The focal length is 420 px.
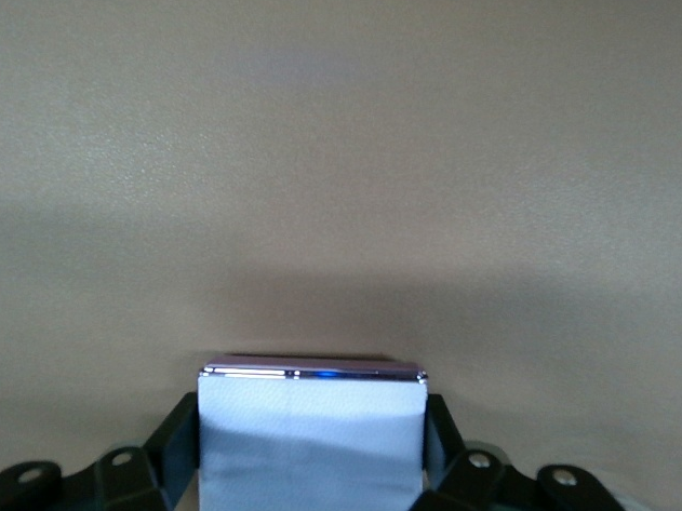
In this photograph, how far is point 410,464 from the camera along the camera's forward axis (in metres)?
0.135

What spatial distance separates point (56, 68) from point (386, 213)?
4.84 inches

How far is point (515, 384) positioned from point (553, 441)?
28 mm

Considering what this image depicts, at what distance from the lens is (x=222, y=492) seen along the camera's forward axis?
13.7 cm

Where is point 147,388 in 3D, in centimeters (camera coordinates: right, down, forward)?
(-6.9, 4.8, 14.9)

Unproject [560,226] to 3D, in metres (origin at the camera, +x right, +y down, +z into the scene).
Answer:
(0.081, -0.011, 0.153)

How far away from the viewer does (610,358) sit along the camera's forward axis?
15.7cm

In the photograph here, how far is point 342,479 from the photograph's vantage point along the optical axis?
5.38 inches

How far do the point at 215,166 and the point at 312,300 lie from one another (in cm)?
5.8

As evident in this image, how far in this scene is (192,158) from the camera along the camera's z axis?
0.146m

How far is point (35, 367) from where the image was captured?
0.481ft

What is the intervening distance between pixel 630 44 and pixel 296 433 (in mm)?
182

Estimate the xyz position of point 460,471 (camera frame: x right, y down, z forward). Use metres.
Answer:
(0.030, 0.054, 0.104)

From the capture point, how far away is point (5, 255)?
14.4 cm

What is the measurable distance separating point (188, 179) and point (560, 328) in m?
0.146

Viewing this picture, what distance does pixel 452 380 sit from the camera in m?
0.154

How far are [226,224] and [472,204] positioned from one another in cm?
8.8

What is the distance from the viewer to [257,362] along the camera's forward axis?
14.2 centimetres
